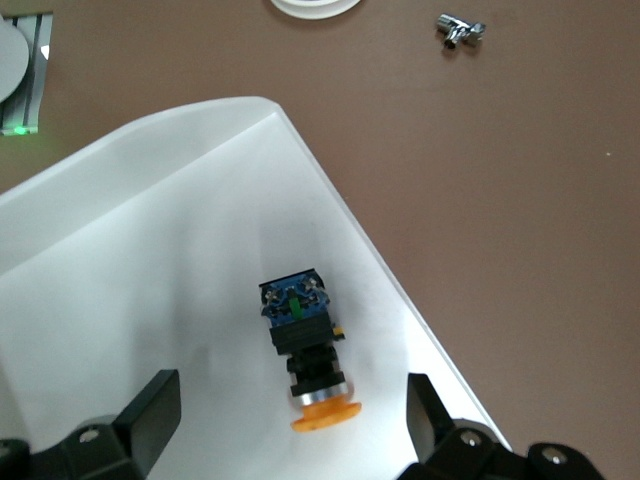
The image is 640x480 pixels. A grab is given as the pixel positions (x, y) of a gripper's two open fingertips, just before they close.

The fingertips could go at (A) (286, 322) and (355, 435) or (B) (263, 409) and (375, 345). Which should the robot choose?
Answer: B

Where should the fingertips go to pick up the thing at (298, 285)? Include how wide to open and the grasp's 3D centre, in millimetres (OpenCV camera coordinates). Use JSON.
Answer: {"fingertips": [[265, 359], [362, 329]], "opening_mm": 60, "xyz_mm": [-5, 61, 229]}

